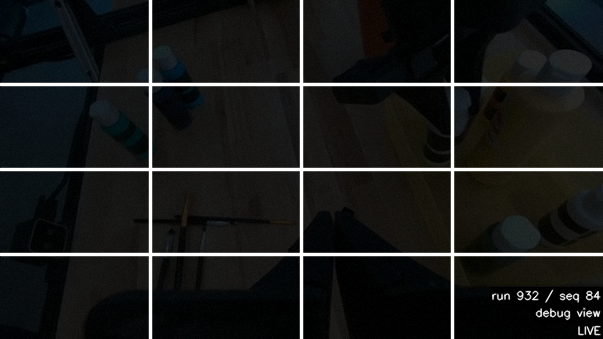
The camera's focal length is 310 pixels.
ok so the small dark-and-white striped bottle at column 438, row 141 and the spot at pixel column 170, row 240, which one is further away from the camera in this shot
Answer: spot at pixel column 170, row 240
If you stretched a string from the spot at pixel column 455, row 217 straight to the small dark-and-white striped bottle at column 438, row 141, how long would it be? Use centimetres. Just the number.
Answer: 10.6
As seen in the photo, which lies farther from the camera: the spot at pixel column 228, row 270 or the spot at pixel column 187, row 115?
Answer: spot at pixel column 187, row 115
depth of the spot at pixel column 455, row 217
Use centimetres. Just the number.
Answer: 34.3
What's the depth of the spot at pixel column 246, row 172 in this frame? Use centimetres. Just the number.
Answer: 41.3
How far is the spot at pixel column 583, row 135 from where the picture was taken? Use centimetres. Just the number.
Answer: 36.7
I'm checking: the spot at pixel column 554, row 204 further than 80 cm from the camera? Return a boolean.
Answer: false
